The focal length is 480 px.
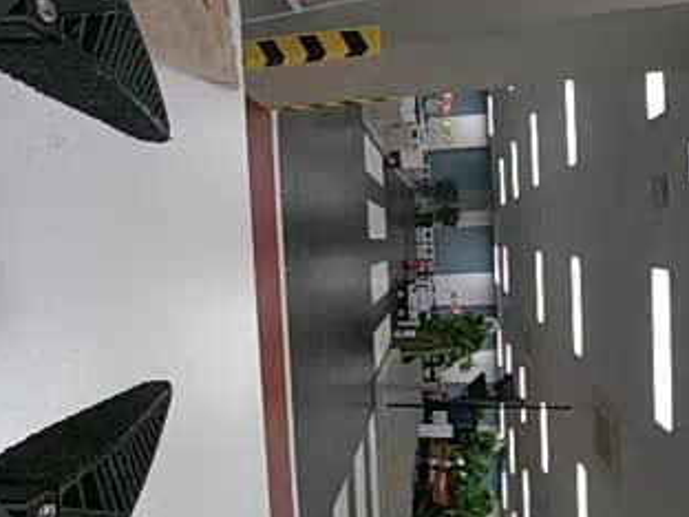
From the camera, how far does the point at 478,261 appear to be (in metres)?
10.715

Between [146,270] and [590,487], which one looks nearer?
[146,270]

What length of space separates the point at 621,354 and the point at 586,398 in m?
1.539

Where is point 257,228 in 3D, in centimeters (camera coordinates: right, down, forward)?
(-49.7, -17.1, 276.6)

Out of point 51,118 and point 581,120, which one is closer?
point 51,118

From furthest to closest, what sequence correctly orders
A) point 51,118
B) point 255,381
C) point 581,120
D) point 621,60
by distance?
point 581,120 → point 621,60 → point 255,381 → point 51,118

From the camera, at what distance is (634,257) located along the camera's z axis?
420.6 cm

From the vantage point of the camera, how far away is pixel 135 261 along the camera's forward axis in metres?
0.378

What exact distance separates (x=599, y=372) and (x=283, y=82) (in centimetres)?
481.2

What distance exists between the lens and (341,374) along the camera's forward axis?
15.565 ft

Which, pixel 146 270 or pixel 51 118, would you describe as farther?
pixel 146 270

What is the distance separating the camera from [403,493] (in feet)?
29.557

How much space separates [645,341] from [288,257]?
3.161 meters

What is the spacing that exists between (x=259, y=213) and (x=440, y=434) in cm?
1111.4

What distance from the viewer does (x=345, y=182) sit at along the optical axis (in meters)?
5.439

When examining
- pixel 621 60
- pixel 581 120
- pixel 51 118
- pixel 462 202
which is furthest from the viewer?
pixel 462 202

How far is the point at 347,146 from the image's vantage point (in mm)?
5645

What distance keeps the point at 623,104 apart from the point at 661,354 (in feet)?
7.393

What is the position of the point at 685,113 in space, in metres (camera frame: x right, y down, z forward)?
(2.342, -0.994, 3.184)

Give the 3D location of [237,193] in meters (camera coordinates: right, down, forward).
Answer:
(-0.123, -0.075, 0.556)

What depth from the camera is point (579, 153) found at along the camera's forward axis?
226.05 inches

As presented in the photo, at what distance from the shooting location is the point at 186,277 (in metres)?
0.446

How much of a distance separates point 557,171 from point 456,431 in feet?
26.139
